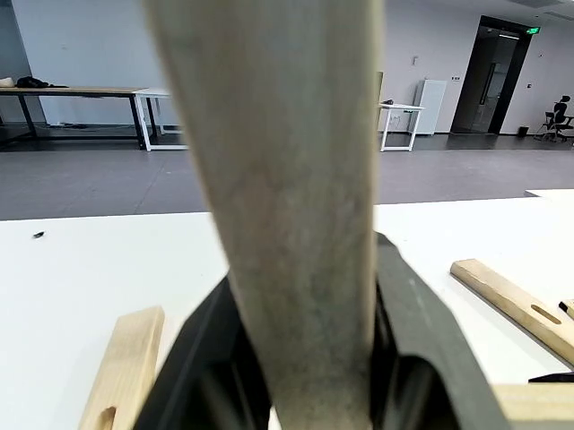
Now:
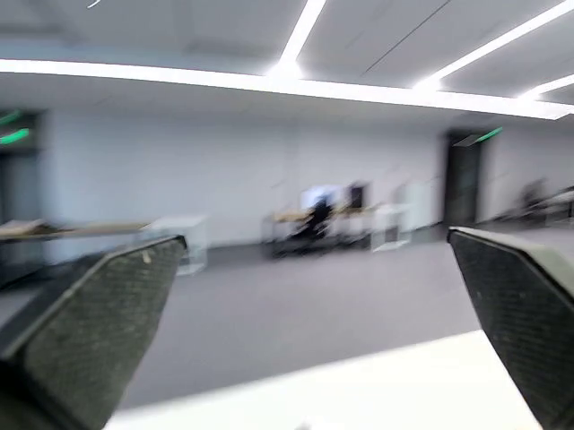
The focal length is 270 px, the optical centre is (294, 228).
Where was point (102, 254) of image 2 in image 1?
on the gripper
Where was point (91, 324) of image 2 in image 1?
on the gripper
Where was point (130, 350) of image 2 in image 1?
on the gripper
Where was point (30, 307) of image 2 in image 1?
on the gripper
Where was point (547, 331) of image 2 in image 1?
on the gripper
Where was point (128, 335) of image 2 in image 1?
on the gripper
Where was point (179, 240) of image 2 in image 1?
on the gripper
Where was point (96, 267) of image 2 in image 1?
on the gripper
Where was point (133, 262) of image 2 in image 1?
on the gripper
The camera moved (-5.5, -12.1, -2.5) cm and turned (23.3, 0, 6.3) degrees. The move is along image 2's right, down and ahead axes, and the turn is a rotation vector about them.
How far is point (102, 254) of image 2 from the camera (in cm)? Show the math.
Same point in image 1: it moves with the camera, so can't triangulate
Depth: about 5.8 cm
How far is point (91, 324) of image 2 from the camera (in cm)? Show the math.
Same point in image 1: it moves with the camera, so can't triangulate
Depth: about 5.0 cm
